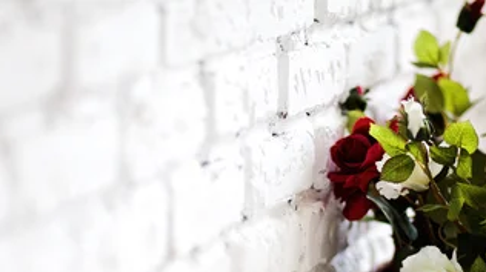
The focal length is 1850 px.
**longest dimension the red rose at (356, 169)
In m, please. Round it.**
0.09 m.

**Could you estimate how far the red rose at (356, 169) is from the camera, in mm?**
1681 mm.

